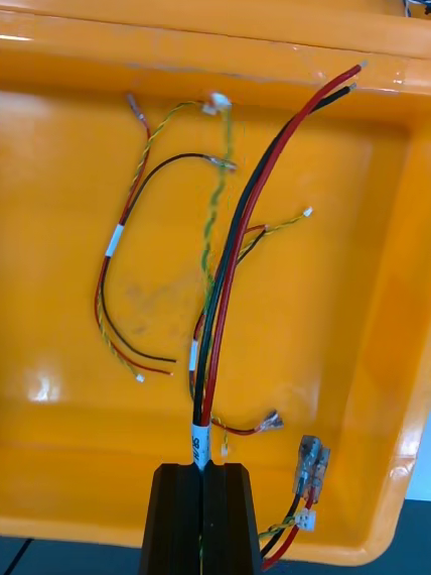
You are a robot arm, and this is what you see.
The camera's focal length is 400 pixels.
> Estimate depth: the spot at column 128, row 254. Measure in cm.
27.0
> The spot at column 173, row 200 closer than 10 centimeters to the lens? Write 1 for yes and 0 for no.
0
> What's the distance to the spot at column 77, row 109 from the camera position? Measure in cm.
24.1
> What is the direct line distance between the spot at column 328, row 167 and the spot at column 128, row 254? Measure in cm.
14.4
> Which is nearer to the camera, would you say: the spot at column 107, row 559 or the spot at column 118, row 124?
spot at column 118, row 124
> From the camera, how far is the spot at column 328, row 167? Measure in cm.
25.7
